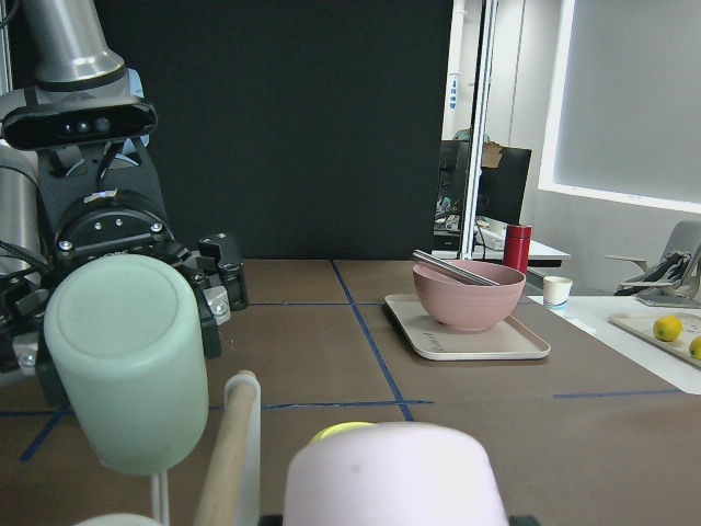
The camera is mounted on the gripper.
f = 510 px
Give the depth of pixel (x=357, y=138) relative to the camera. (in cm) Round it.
135 cm
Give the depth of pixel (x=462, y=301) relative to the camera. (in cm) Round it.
82 cm
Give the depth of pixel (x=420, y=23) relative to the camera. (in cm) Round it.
131 cm
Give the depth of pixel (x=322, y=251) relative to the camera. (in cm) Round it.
141 cm
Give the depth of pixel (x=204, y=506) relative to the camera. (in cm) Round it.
19 cm
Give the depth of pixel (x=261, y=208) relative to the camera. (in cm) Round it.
136 cm
